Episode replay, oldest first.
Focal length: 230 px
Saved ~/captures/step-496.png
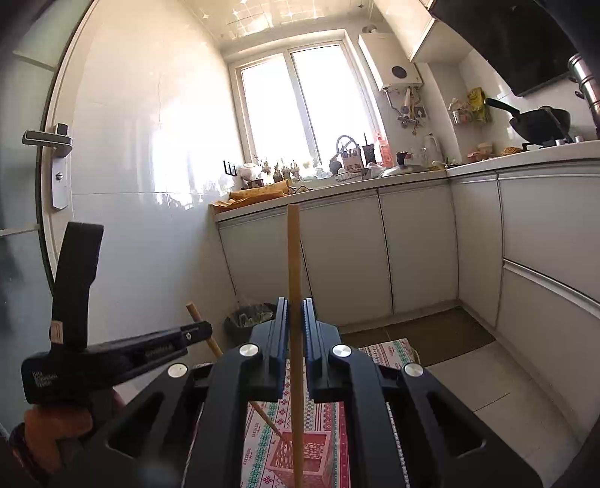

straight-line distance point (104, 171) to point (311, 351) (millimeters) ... 709
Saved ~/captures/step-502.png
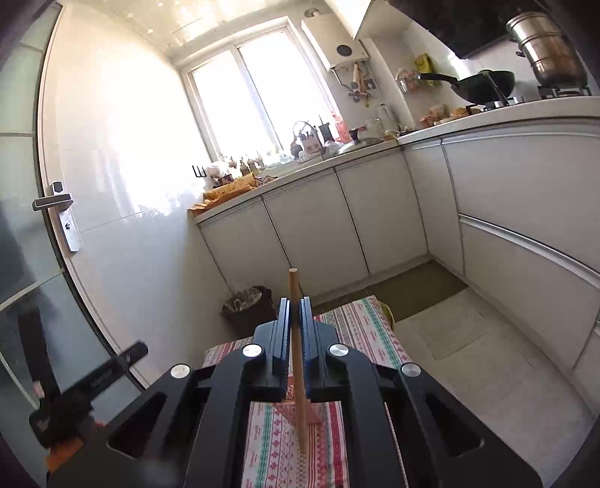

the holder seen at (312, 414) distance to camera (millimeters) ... 356
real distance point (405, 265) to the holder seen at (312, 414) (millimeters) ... 1129
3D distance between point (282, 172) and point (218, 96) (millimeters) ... 950
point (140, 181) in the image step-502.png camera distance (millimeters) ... 808
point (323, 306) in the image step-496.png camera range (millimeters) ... 1135
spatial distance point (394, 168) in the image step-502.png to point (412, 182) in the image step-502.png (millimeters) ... 126
